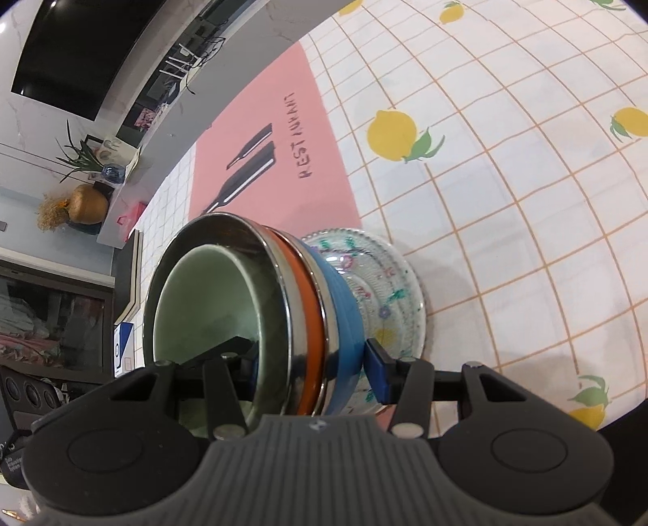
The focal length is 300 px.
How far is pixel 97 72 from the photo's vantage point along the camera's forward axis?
1.03 meters

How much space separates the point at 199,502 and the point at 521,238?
0.20 metres

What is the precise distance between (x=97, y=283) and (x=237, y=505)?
9.382 ft

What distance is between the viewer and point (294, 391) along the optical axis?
97 mm

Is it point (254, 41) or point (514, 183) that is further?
point (254, 41)

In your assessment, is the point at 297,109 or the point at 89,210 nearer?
the point at 297,109

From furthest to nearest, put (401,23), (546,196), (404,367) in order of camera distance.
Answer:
(401,23) > (546,196) > (404,367)

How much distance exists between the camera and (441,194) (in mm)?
206

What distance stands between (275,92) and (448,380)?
1.455 feet

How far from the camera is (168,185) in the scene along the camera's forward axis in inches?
23.71

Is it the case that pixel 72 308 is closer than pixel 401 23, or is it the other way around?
pixel 401 23

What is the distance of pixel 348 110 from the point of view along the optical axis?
0.29 metres

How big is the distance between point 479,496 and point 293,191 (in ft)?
1.01

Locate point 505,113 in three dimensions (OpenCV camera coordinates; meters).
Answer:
(0.144, -0.123, 0.178)

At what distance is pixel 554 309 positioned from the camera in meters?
0.14

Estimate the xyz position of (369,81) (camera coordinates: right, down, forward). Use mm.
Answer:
(53, -205, 275)

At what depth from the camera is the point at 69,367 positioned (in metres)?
1.91

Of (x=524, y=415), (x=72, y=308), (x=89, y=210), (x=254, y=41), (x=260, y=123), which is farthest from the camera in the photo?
(x=72, y=308)

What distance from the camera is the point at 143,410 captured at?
5.7 centimetres

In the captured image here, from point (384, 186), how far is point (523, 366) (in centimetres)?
17.3

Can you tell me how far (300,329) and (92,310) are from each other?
9.864 ft

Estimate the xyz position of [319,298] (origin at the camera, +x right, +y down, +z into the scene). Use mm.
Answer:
(0, 9, 111)

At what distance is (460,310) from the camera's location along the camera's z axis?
0.18m
